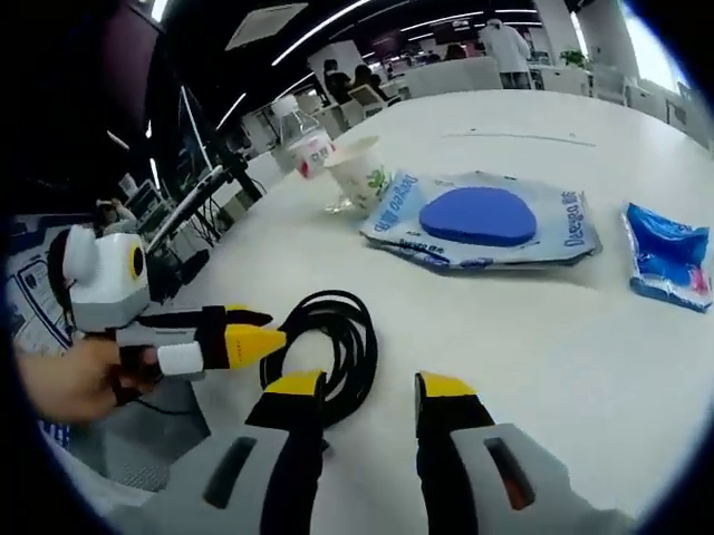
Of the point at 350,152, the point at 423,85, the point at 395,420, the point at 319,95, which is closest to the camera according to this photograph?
the point at 395,420

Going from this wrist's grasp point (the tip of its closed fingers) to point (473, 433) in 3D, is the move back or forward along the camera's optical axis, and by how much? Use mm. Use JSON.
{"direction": "back", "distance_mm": 69}

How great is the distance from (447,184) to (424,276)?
0.395 ft

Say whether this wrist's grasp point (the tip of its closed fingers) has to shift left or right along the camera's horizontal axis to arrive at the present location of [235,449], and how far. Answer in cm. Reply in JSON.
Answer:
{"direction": "left", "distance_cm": 5.0}

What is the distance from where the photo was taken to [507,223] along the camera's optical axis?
0.17 metres

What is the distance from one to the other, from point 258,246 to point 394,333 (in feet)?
0.98

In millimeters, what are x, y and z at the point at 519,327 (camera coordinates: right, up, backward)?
(97, -36, -126)

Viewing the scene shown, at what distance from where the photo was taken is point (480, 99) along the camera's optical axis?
528mm

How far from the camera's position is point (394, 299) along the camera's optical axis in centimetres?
18.4

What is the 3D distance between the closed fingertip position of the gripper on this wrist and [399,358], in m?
0.02

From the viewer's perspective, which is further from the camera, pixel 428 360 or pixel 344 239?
pixel 344 239

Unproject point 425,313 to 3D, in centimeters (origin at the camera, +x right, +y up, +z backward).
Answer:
(4.1, -3.1, -16.4)

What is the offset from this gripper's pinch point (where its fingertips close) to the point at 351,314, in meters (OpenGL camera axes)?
(-0.024, 0.020, -0.056)

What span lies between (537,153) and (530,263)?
8.96 inches

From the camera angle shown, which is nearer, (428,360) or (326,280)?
(428,360)

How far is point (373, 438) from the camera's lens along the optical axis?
117mm

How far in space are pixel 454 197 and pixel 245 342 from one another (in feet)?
0.73

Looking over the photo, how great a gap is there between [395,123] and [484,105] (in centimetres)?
26.8

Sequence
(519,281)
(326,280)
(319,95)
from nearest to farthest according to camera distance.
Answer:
(519,281)
(326,280)
(319,95)

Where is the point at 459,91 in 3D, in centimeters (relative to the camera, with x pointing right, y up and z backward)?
(40.3, 79.5, -76.2)

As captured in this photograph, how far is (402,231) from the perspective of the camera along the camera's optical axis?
219 mm

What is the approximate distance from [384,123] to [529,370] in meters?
0.75

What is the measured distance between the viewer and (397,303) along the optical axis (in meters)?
0.18

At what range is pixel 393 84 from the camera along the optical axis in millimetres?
2618

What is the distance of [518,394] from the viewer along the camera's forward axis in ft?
0.33

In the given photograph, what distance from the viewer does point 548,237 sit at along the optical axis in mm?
141

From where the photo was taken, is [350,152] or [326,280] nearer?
[326,280]
